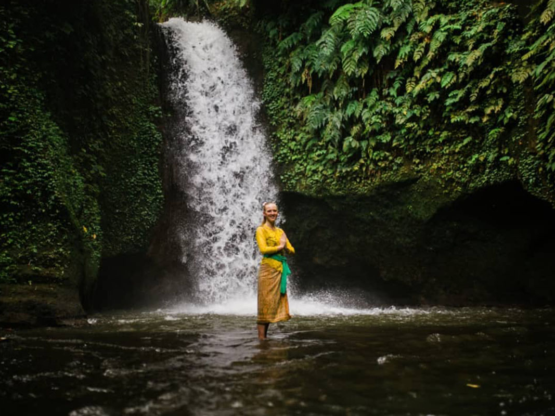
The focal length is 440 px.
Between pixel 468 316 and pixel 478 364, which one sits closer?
pixel 478 364

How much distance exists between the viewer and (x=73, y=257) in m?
8.37

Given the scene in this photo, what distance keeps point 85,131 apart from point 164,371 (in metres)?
7.66

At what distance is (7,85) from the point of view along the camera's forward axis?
326 inches

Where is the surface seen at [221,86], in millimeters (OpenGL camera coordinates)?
(-1690, 3668, -13242)

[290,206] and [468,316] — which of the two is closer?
[468,316]

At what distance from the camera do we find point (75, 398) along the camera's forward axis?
324 cm

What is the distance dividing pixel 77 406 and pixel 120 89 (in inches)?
382

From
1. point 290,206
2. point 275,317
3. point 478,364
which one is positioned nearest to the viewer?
point 478,364

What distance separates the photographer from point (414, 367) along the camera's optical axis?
4.15 m

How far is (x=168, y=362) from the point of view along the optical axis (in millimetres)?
4398

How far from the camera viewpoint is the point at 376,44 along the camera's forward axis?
33.2ft

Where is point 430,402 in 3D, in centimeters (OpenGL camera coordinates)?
(109, -139, -317)

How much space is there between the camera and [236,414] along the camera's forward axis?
115 inches

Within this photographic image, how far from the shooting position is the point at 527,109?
871 centimetres

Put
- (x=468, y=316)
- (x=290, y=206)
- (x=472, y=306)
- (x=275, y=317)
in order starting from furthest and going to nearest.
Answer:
(x=290, y=206), (x=472, y=306), (x=468, y=316), (x=275, y=317)

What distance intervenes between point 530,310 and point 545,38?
207 inches

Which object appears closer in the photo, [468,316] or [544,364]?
[544,364]

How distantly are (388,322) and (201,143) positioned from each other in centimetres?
741

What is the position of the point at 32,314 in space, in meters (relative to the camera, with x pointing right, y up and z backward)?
(-4.06, -1.76, -7.24)

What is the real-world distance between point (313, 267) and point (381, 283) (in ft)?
5.83

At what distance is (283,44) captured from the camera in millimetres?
11997

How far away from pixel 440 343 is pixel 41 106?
8350 mm
